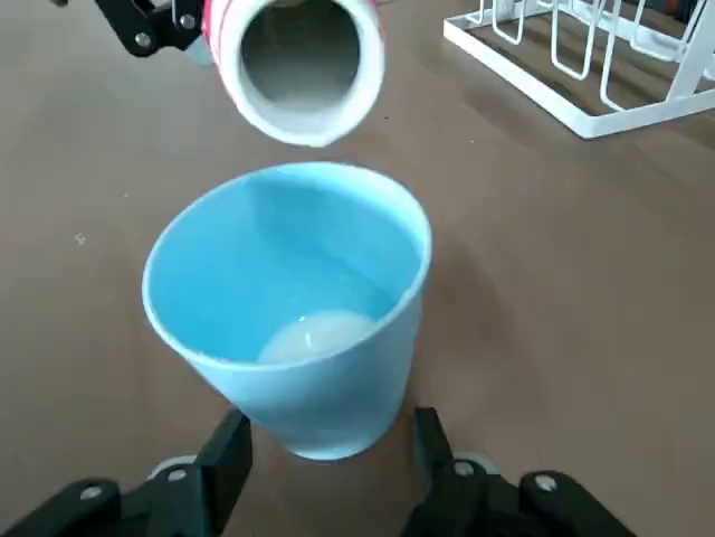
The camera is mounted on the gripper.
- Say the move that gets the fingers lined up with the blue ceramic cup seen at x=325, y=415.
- Left by 0.0 centimeters, up by 2.1 centimeters.
